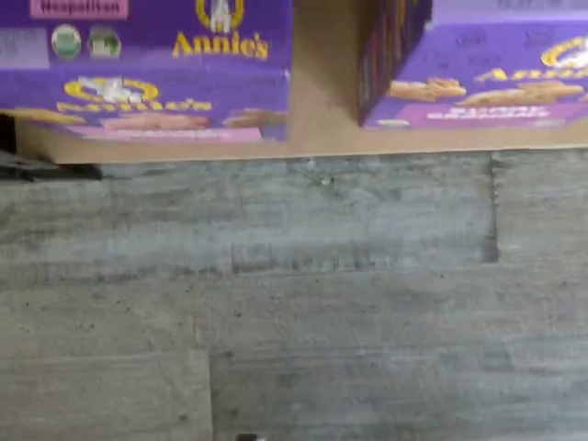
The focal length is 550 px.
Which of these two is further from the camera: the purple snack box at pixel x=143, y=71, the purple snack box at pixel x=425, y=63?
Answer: purple snack box at pixel x=425, y=63
